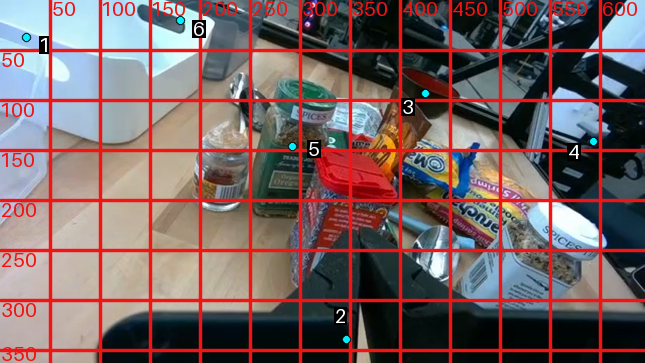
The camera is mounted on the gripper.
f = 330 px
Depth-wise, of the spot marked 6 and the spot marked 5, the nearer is the spot marked 5.
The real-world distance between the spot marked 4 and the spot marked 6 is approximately 0.86 m.
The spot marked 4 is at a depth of 0.73 m.
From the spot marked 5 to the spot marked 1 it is 0.19 m.
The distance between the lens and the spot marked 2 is 0.04 m.
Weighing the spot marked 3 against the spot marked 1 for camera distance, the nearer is the spot marked 1.
